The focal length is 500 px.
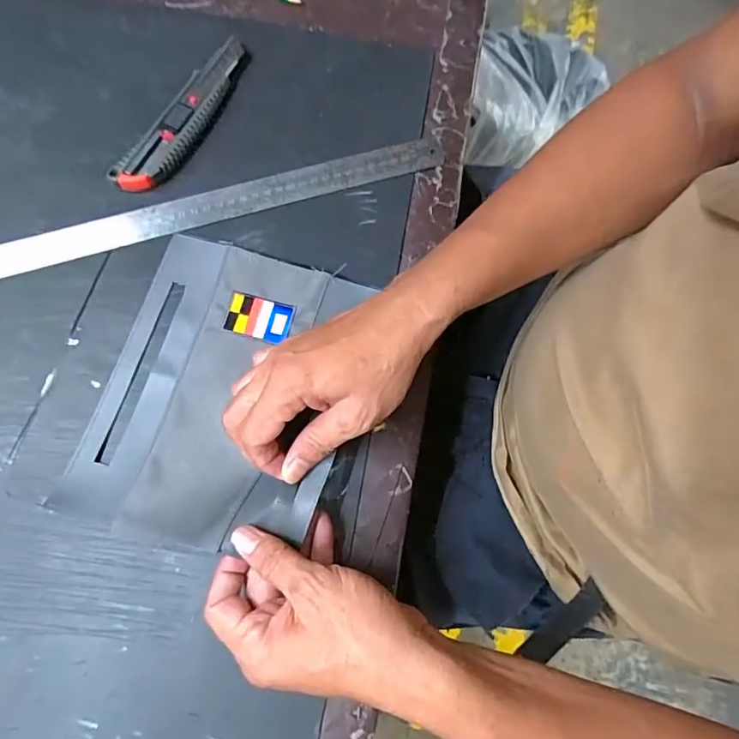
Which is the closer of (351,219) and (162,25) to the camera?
(351,219)

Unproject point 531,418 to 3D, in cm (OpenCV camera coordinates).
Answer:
(10.9, 3.3, 33.8)

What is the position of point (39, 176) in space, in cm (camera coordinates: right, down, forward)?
(-27.1, -15.8, 41.2)

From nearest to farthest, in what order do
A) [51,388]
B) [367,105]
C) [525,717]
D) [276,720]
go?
[525,717], [276,720], [51,388], [367,105]

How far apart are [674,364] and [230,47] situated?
42.9 cm

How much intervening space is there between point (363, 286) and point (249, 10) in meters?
0.297

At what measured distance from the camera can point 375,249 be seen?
401mm

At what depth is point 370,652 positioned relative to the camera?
0.834ft

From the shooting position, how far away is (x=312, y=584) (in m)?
0.271

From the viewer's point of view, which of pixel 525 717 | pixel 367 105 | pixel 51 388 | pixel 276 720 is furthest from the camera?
pixel 367 105

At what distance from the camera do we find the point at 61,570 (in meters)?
0.334

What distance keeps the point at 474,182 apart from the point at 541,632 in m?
0.424

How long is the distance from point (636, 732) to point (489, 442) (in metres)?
0.213

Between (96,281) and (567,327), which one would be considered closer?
(567,327)

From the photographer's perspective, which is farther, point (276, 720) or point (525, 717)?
point (276, 720)

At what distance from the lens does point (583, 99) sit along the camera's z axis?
1.179m

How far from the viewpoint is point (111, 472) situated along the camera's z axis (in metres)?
0.345

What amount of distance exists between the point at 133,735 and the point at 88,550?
0.380ft

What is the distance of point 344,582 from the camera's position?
0.273 metres

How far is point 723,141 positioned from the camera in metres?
0.325

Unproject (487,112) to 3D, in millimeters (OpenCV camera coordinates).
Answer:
(259, -564, 1104)

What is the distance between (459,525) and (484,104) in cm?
99.3

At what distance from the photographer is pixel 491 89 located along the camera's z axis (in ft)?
3.642
